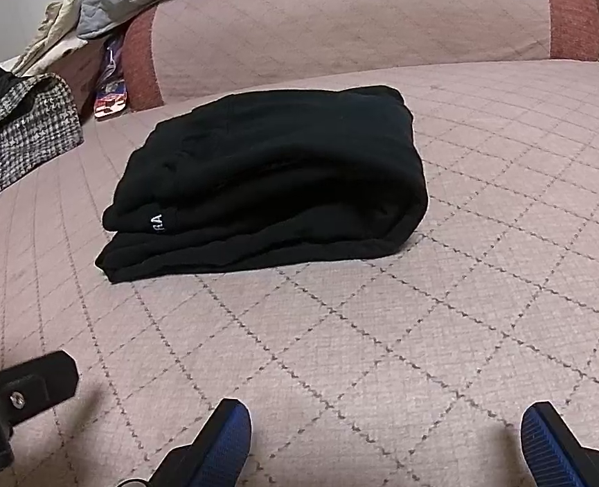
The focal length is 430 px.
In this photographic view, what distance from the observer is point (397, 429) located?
0.134 meters

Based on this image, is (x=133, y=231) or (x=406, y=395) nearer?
(x=406, y=395)

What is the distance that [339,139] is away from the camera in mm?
202

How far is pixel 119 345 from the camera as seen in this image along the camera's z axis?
205 mm

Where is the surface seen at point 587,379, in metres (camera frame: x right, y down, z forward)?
(0.103, 0.048, 0.124)

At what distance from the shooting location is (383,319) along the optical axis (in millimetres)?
180

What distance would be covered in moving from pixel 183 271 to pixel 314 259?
7.9cm

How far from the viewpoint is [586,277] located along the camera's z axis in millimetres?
166

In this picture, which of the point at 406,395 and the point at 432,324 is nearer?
the point at 406,395

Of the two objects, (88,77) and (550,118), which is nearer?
(550,118)

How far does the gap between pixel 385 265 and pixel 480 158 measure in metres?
0.127

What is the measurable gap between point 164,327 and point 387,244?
121 mm

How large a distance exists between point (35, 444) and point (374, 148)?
8.44 inches

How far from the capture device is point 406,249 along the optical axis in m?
0.217

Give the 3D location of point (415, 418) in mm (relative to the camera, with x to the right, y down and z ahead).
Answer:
(39, 61, 136)

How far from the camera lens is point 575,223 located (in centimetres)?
20.0

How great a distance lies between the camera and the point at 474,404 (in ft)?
0.437

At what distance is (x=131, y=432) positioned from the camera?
0.157 metres

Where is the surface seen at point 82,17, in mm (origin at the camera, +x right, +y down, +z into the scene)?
(-424, -423, 647)

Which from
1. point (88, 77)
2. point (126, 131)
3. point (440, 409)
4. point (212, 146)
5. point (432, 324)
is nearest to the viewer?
point (440, 409)

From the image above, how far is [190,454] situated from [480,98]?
39.6 cm

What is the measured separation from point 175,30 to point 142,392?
64.0 centimetres

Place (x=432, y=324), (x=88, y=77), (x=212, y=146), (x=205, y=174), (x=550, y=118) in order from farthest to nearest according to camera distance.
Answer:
(x=88, y=77) → (x=550, y=118) → (x=212, y=146) → (x=205, y=174) → (x=432, y=324)
